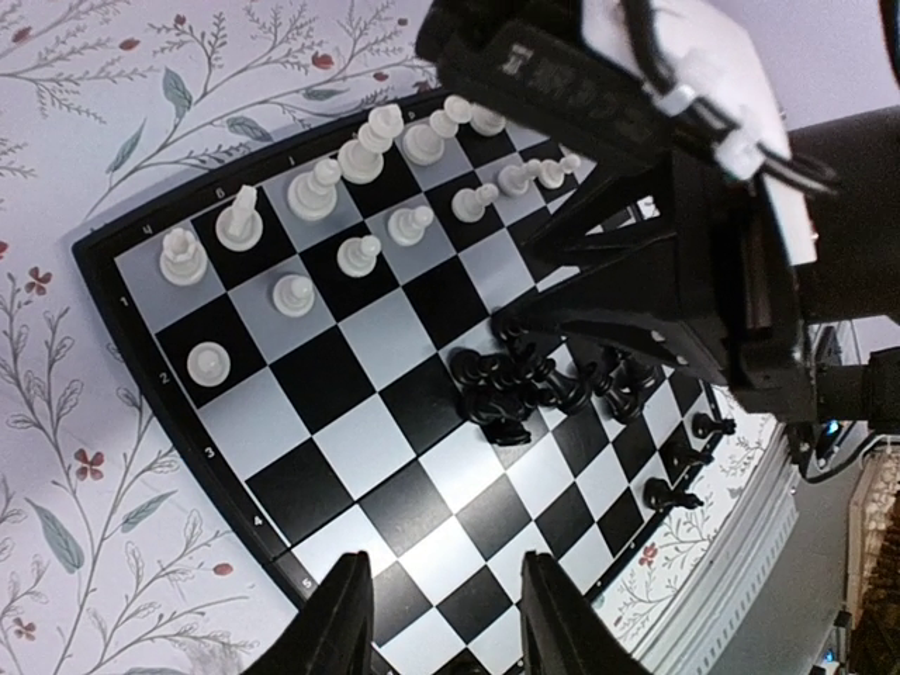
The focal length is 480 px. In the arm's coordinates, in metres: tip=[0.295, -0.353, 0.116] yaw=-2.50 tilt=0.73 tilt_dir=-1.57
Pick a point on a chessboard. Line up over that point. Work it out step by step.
Chessboard: pixel (329, 446)
Where the gripper would land: (333, 490)
Offset right in the picture ≈ -0.001 m
Offset up in the picture ≈ 0.017 m
Picture right, in the arm's axes = (cos(yaw), sin(yaw)) = (cos(-2.50), sin(-2.50)) = (-0.801, -0.598)
Picture up, in the arm's axes = (-sin(yaw), cos(yaw)) = (0.598, -0.801)
Move = offset right × picture right + offset up × picture up = -0.001 × (-0.801, -0.598) + 0.017 × (0.598, -0.801) = (0.011, -0.013) m
Target = tip + move = (0.295, -0.353) + (0.011, -0.013) = (0.306, -0.366) m
Length of the move = √(0.011² + (-0.013)²) = 0.017 m
Already lined up (within 0.02 m)? 0.017 < 0.02, so yes
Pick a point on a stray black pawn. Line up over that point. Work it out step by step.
Stray black pawn: pixel (661, 495)
Where the gripper would land: (333, 490)
Offset right in the picture ≈ 0.185 m
Offset up in the picture ≈ -0.026 m
Picture right, in the arm's axes = (cos(yaw), sin(yaw)) = (cos(-2.50), sin(-2.50)) = (-0.801, -0.598)
Picture up, in the arm's axes = (-sin(yaw), cos(yaw)) = (0.598, -0.801)
Move = offset right × picture right + offset up × picture up = 0.185 × (-0.801, -0.598) + (-0.026) × (0.598, -0.801) = (-0.164, -0.090) m
Target = tip + move = (0.295, -0.353) + (-0.164, -0.090) = (0.131, -0.443) m
Length of the move = √((-0.164)² + (-0.090)²) = 0.187 m
Already lined up (within 0.02 m)? 0.187 ≥ 0.02, so no
